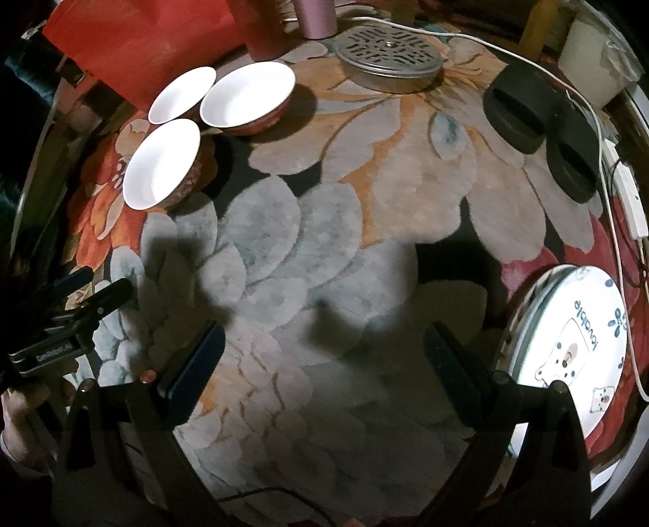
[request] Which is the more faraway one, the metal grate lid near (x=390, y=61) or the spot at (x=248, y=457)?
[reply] the metal grate lid near (x=390, y=61)
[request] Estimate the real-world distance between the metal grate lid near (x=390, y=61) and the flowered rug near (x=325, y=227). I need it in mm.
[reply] 212 millimeters
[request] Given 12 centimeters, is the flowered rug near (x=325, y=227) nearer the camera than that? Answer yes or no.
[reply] no
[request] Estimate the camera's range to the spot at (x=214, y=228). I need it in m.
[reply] 0.234 meters
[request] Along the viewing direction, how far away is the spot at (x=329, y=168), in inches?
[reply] 9.0 inches
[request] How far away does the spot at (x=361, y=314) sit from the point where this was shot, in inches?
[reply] 7.8 inches
